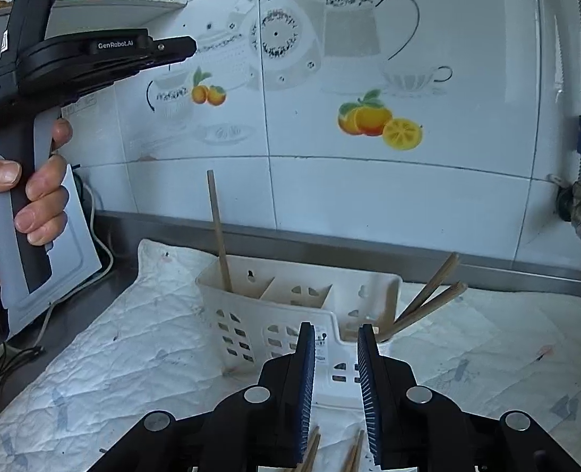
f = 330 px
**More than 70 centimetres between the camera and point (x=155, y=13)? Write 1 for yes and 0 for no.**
0

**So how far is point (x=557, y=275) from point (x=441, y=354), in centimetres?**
18.2

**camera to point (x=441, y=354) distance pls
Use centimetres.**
36.1

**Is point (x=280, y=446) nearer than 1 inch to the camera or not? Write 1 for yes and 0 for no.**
0

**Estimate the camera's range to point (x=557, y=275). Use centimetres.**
29.8

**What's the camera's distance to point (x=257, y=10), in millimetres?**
347

